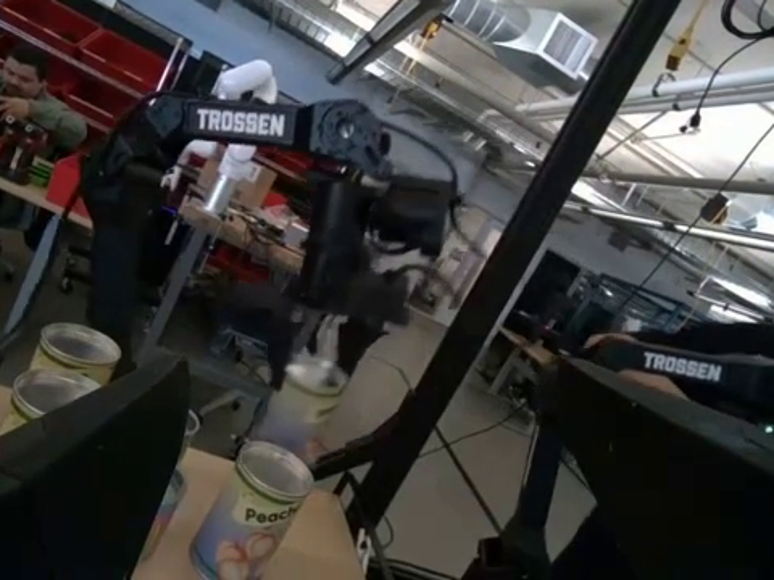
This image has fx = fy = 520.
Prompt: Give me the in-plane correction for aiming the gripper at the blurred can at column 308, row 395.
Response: 37 mm to the left and 204 mm down, roughly.

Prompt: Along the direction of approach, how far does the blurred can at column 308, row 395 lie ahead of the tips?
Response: 338 mm ahead.

